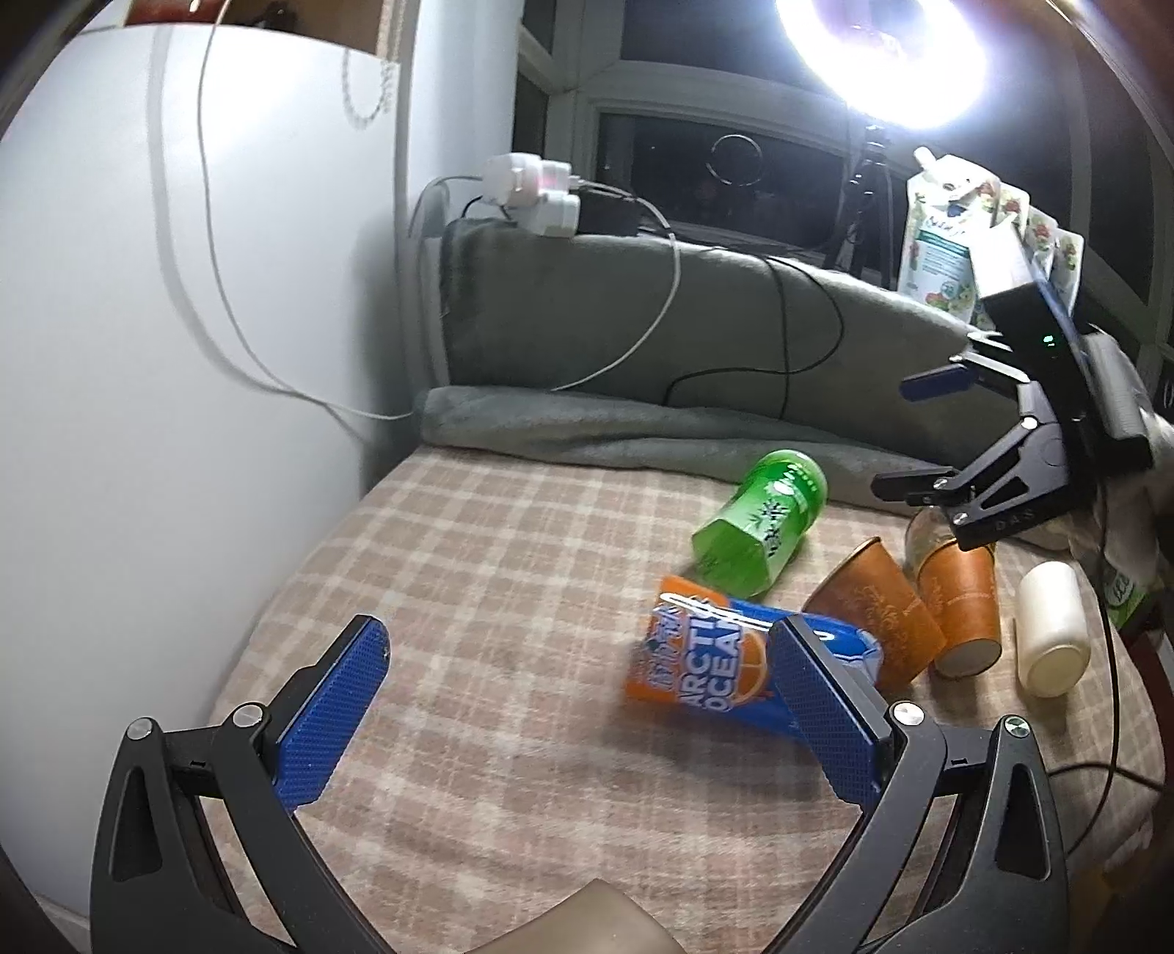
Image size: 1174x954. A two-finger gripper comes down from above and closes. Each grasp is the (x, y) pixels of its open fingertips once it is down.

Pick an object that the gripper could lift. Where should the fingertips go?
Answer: [[726, 491], [825, 529]]

